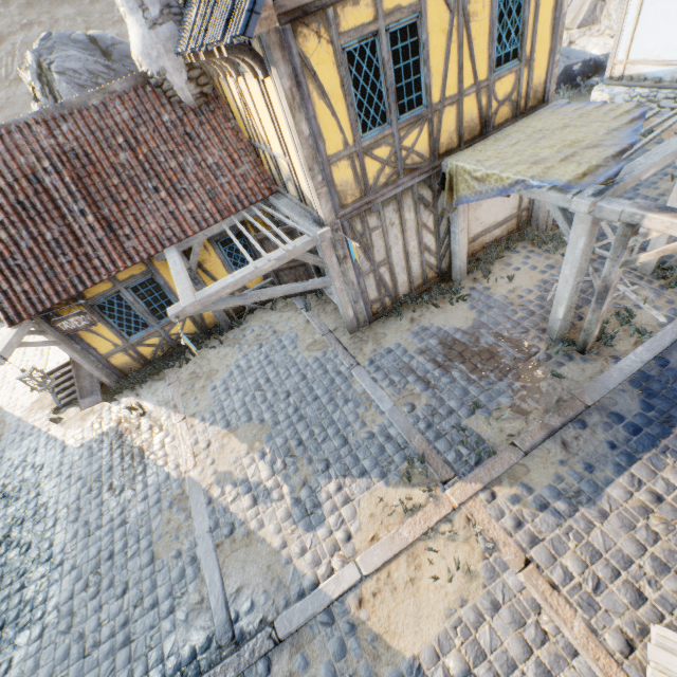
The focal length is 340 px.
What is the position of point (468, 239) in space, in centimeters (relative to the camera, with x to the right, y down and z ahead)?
(329, -251, 859)

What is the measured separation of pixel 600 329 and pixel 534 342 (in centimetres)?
113

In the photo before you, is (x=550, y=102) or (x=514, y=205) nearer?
(x=550, y=102)

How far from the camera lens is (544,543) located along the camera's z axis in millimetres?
4746

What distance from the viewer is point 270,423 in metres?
7.36

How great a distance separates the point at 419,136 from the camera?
6379mm

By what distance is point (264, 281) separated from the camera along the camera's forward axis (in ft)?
31.9

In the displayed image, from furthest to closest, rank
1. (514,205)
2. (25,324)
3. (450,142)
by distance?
(514,205)
(25,324)
(450,142)

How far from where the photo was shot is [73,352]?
8.35m

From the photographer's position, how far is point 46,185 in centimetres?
748

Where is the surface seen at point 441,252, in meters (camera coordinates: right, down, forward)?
(2.57, -2.15, 8.44)

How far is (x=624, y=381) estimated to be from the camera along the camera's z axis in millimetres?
5953

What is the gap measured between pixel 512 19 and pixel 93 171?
29.6 feet

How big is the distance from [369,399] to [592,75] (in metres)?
18.6

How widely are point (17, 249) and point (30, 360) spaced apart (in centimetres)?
662

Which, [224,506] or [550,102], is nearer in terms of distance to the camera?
[224,506]

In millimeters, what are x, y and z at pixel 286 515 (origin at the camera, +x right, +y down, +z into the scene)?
(-920, 3112, 5945)

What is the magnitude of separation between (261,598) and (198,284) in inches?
272

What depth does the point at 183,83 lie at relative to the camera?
7809mm

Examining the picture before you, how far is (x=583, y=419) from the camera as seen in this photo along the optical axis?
5.71 metres

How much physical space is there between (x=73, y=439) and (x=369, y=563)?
8.10 m

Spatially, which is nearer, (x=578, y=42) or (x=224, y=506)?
(x=224, y=506)

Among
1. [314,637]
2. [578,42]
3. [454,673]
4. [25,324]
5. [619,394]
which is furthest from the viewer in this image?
[578,42]
